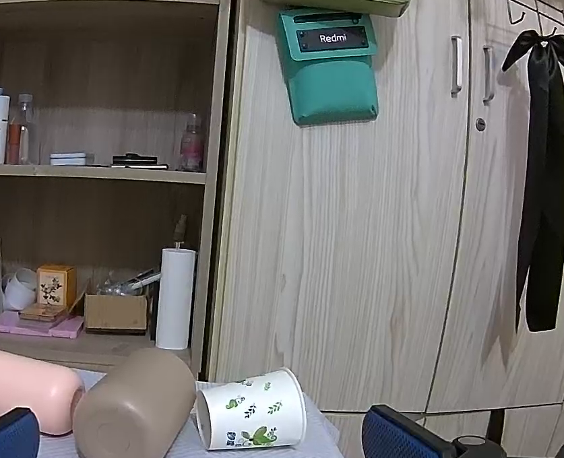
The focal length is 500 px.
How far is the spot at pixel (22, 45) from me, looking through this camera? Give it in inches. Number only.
36.8
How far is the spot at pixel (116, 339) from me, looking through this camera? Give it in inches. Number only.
33.7
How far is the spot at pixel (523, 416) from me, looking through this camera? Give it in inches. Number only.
34.8
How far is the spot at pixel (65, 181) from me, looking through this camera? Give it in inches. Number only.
38.9
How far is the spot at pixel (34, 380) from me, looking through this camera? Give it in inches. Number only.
14.1
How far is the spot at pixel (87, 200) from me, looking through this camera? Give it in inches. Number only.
39.6
